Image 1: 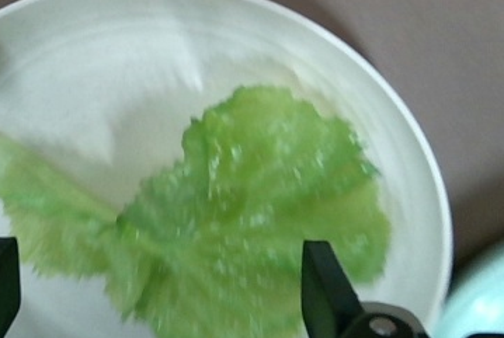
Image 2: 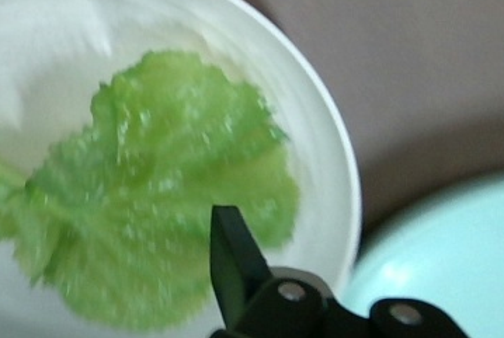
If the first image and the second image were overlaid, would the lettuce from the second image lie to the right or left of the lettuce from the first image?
left
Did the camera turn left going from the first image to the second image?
no
